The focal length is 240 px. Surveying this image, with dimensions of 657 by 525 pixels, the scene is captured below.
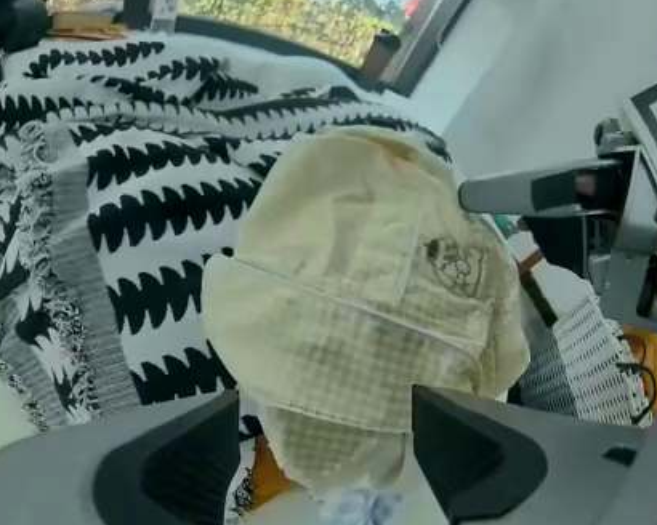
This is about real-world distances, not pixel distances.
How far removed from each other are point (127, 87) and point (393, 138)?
28.2cm

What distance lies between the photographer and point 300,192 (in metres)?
0.138

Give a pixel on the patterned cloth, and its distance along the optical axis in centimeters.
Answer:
[125,183], 15.1 centimeters

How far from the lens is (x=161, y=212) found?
16.1 cm

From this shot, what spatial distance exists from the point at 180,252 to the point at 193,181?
0.212 ft

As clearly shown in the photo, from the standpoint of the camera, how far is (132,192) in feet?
0.487

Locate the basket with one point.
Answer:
[596,351]

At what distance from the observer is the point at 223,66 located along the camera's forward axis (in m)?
0.259

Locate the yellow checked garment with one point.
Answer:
(364, 279)

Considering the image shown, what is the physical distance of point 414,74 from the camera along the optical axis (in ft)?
2.369

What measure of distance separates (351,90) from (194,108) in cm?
26.5

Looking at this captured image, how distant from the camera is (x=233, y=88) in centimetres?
27.5

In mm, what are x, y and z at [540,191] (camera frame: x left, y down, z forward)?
(-129, -45, 118)

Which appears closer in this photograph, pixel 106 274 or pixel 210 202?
pixel 106 274

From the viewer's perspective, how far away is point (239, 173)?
0.718 feet

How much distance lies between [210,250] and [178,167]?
0.084 m

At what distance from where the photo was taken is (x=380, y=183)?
5.69 inches

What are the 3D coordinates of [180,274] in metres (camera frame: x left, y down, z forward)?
(0.110, 0.008, 0.162)

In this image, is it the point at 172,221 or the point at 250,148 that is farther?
the point at 250,148
